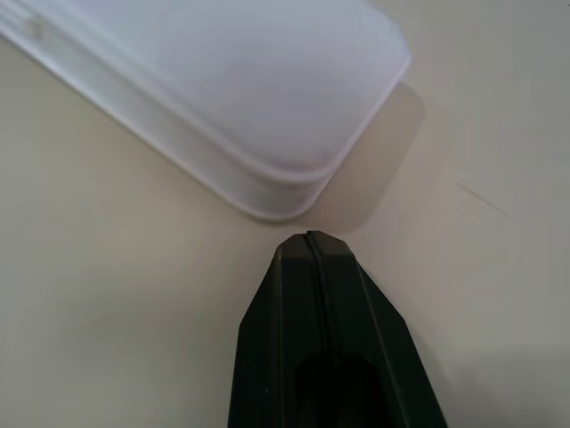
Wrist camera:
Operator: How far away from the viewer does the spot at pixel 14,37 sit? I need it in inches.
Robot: 4.0 in.
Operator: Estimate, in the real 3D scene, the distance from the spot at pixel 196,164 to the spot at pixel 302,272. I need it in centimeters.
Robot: 4.5 cm.
